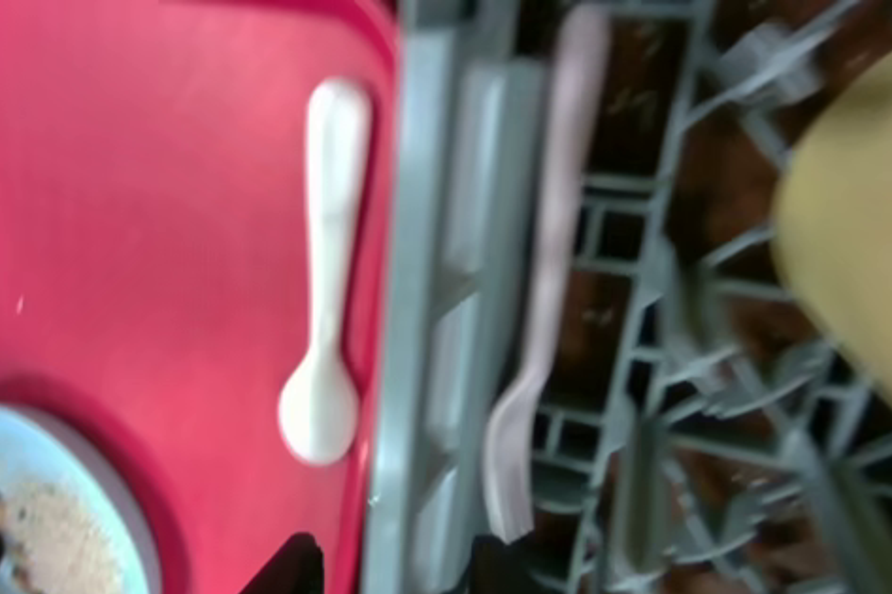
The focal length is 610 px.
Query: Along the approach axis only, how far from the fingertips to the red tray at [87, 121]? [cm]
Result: 21.1 cm
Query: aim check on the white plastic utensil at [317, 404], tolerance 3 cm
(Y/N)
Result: N
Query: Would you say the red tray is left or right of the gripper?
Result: Left
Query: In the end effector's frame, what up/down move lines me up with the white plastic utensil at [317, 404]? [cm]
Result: 6.1 cm down
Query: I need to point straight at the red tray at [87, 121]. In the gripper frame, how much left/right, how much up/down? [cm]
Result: 13.7 cm left and 4.7 cm up
